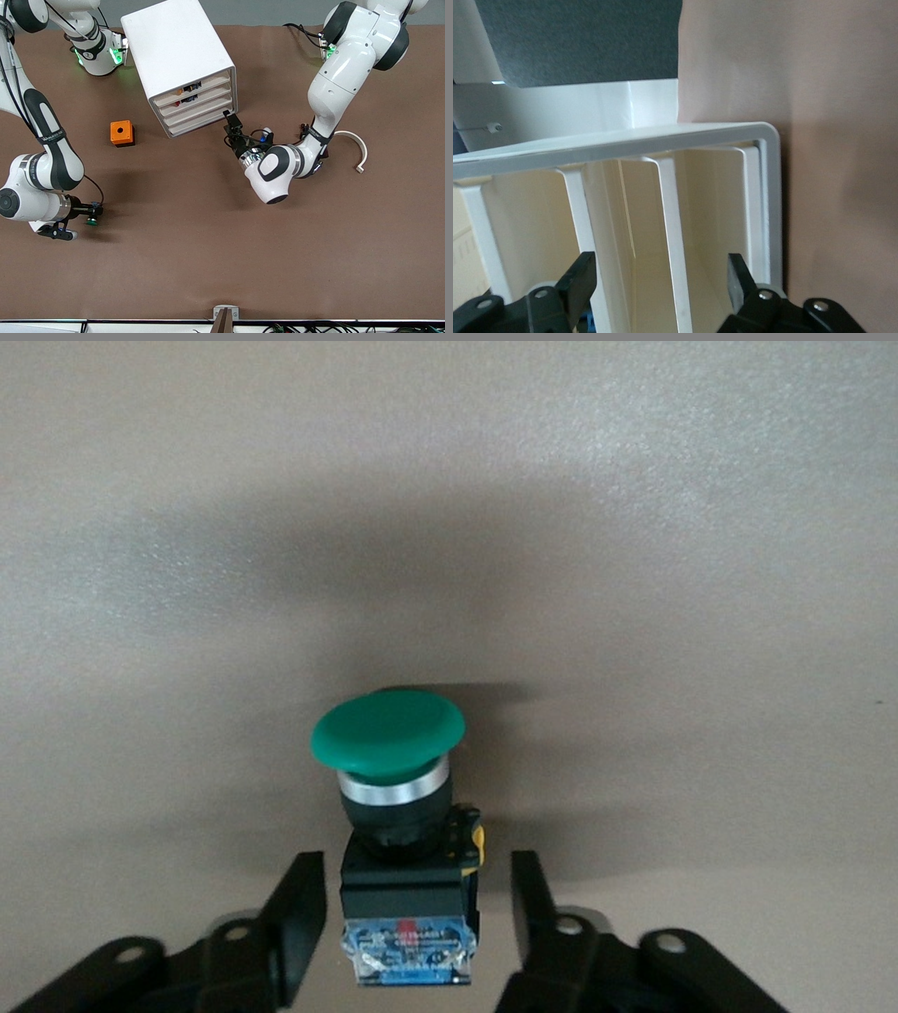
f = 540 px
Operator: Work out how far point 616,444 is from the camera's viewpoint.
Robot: roughly 13.3cm
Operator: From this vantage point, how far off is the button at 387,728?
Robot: roughly 14.2cm
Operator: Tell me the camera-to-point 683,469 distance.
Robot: roughly 13.3cm
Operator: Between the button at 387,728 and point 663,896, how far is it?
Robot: roughly 10.7cm
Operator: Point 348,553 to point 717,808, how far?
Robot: roughly 13.1cm
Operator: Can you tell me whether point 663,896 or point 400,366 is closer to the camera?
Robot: point 400,366
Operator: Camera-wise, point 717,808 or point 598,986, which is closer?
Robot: point 598,986
